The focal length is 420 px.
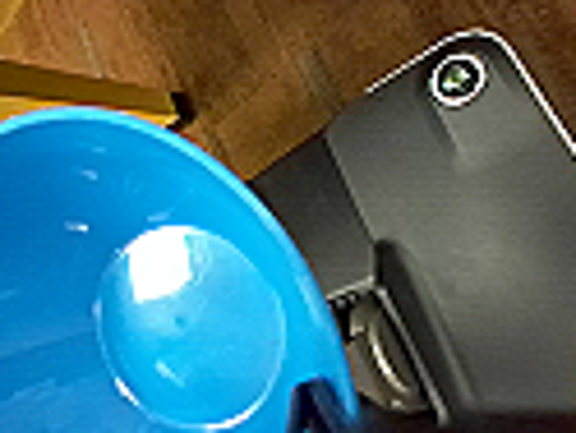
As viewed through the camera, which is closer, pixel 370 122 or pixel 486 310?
pixel 486 310

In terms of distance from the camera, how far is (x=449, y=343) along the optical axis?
0.47m

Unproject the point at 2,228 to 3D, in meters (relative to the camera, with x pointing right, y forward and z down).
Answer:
(-0.105, 0.147, 0.004)

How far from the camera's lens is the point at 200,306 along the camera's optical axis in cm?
16.4

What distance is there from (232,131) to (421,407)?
0.73 meters

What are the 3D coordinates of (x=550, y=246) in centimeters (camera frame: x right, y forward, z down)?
(25.6, 42.4, 2.9)

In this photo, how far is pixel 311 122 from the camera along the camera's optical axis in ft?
2.93

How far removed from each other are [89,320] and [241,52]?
89.5cm

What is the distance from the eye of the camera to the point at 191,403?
6.75 inches

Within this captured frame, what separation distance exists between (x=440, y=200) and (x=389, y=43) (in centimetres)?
43.5

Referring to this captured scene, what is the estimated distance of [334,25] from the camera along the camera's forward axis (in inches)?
33.19

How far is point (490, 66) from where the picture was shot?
45.0cm

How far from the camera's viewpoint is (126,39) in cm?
116.5

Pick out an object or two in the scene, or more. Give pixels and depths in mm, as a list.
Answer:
- wooden floor (223, 71): 997 mm
- blue bowl (108, 287): 177 mm

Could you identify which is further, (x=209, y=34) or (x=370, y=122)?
(x=209, y=34)

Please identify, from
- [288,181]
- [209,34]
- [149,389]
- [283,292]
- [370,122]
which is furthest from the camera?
[209,34]

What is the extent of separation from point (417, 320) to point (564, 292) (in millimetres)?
141

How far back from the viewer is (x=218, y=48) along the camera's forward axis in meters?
1.00
